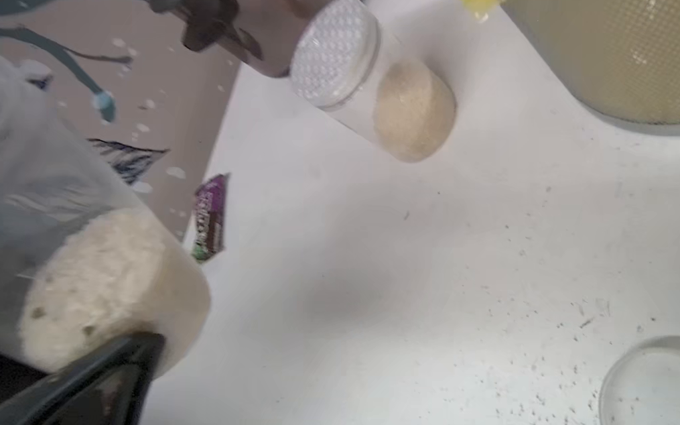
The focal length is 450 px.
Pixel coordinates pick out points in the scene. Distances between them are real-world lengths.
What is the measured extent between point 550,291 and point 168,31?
0.753 meters

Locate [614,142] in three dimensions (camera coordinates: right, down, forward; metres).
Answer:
(0.192, -0.046, 0.282)

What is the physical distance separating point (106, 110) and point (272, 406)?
1.673ft

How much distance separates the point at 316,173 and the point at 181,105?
1.268 feet

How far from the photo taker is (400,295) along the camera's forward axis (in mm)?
386

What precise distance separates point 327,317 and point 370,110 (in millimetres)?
191

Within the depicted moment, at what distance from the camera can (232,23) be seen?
526mm

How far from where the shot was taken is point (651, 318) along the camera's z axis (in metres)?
0.231

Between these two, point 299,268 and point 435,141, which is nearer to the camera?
point 435,141

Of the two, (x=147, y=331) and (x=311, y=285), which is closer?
(x=147, y=331)

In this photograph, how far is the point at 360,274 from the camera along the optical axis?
432 millimetres

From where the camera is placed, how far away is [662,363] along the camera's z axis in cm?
22.0

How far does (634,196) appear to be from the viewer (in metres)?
0.260

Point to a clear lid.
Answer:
[671, 410]

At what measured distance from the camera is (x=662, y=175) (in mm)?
250

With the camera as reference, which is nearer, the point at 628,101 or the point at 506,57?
the point at 628,101

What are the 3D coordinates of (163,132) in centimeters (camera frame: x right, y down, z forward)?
(-26.7, -11.9, 81.2)

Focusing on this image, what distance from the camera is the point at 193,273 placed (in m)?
0.210
